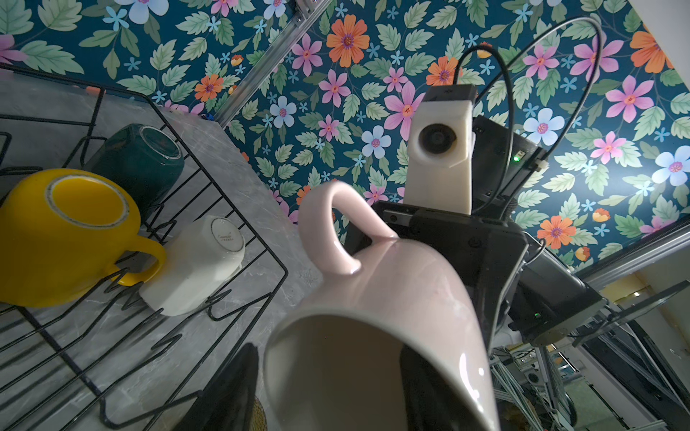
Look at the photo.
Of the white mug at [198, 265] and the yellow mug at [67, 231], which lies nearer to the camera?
yellow mug
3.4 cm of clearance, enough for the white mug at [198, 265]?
No
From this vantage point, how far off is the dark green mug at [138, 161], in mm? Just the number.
264
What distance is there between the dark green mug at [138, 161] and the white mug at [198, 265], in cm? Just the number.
12.6
